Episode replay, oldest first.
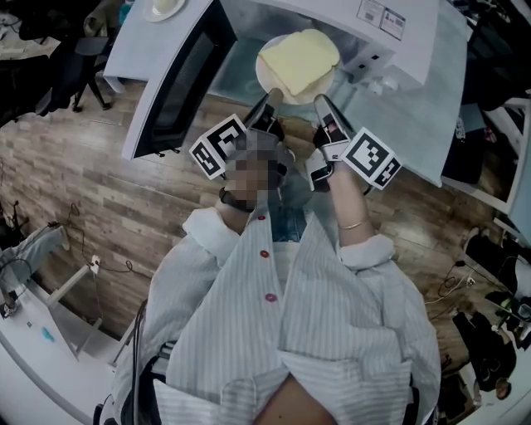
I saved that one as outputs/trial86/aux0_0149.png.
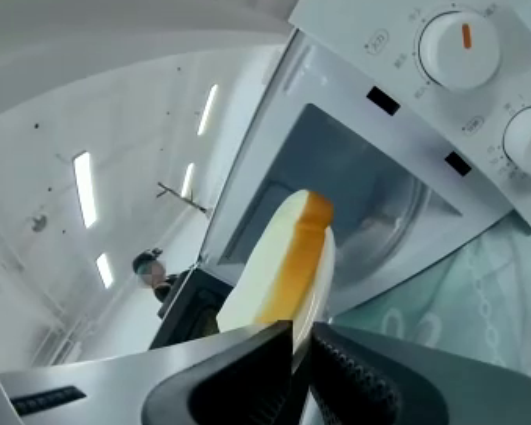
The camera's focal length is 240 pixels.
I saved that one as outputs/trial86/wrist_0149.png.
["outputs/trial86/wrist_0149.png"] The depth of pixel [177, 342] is 11.7 inches.
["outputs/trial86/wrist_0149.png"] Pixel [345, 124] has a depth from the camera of 6.3 inches.
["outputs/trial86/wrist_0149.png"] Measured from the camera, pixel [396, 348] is 2.7 inches away.
